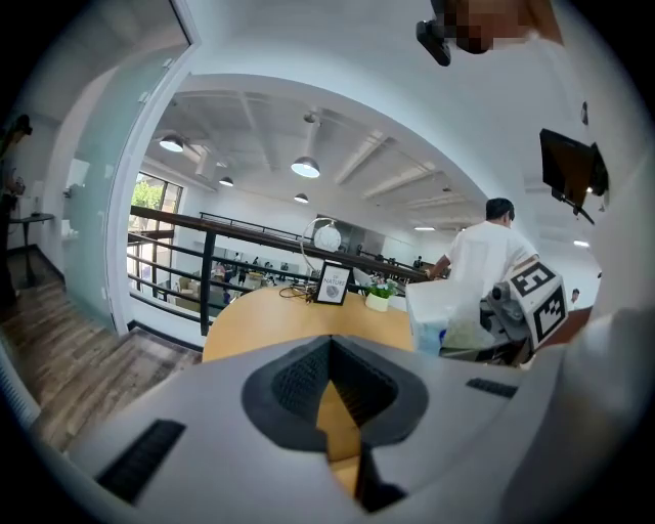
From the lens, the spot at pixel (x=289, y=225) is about 5.81 metres away.
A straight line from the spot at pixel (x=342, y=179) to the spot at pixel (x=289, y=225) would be 2.61 metres long.
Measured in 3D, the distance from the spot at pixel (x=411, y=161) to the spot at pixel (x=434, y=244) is 4.06 metres.
